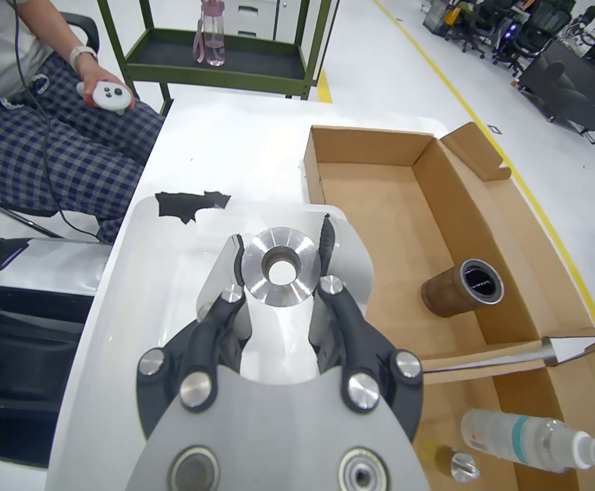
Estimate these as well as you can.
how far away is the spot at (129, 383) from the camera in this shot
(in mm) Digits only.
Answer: 204
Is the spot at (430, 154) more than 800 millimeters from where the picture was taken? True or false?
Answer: False.
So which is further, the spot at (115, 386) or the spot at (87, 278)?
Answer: spot at (87, 278)
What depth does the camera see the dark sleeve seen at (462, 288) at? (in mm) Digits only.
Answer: 232
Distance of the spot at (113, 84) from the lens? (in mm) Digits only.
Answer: 397
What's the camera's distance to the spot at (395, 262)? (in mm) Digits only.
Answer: 313
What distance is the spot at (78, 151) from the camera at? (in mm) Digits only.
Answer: 373
